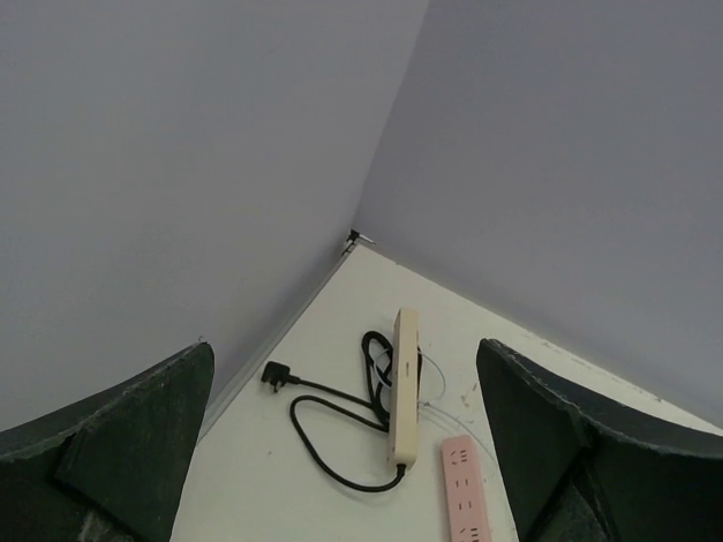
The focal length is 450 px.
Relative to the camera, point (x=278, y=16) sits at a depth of 36.7cm.
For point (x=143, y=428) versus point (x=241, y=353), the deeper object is point (x=241, y=353).
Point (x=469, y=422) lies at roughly 68.5cm from the camera.
